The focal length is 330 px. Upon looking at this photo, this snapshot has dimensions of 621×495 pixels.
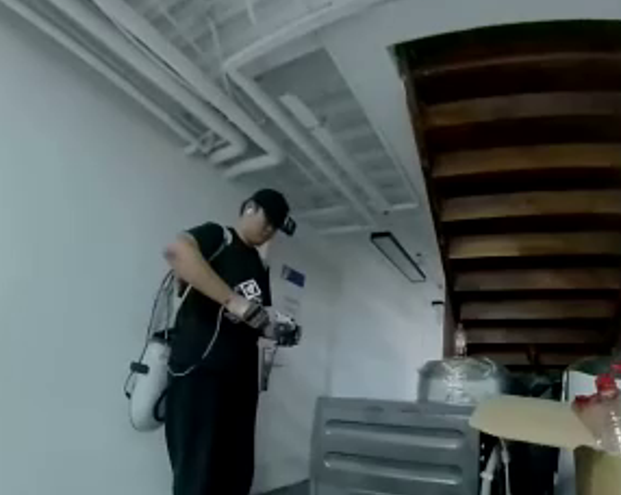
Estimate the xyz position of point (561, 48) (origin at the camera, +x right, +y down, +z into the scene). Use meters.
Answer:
(1.046, -1.050, 1.230)

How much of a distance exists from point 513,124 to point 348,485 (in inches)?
70.99

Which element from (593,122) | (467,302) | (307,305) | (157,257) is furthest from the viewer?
(307,305)

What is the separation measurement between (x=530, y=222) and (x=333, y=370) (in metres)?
2.327

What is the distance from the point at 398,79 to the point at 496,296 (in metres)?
1.614

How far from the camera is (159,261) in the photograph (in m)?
2.037

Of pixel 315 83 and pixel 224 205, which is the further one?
pixel 224 205

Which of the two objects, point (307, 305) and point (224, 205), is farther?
point (307, 305)

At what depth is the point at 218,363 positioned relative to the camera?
1.370 m

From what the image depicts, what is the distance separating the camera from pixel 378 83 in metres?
1.716

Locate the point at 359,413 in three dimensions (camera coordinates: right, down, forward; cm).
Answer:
(11.2, 45.5, 83.6)

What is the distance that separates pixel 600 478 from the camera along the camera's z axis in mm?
320

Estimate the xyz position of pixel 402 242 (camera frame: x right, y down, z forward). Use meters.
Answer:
(1.033, -0.089, 3.764)

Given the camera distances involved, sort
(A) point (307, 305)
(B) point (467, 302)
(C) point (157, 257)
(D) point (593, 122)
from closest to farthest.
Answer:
1. (D) point (593, 122)
2. (C) point (157, 257)
3. (B) point (467, 302)
4. (A) point (307, 305)

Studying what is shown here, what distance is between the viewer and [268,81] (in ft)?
7.013

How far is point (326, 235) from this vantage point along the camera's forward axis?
11.425 ft

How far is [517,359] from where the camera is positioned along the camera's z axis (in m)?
2.159

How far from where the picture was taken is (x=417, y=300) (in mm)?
4823

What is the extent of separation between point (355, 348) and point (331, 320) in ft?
1.738

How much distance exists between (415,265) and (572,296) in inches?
77.18

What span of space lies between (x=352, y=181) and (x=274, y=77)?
92.5cm

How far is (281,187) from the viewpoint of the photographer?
2.978 meters

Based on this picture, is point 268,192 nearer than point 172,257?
No
